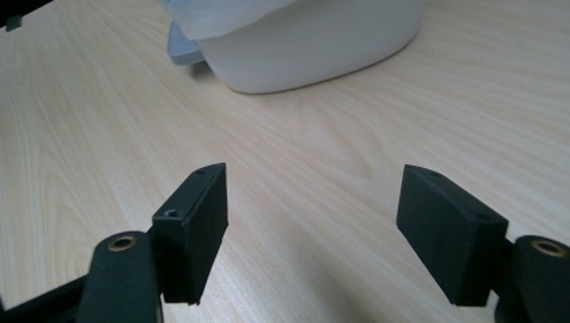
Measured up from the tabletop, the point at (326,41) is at 3.6 cm.
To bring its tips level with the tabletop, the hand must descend 5.8 cm.
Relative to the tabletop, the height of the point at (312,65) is 2.0 cm.
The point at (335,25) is 4.5 cm above the tabletop.
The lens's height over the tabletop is 15.3 cm.
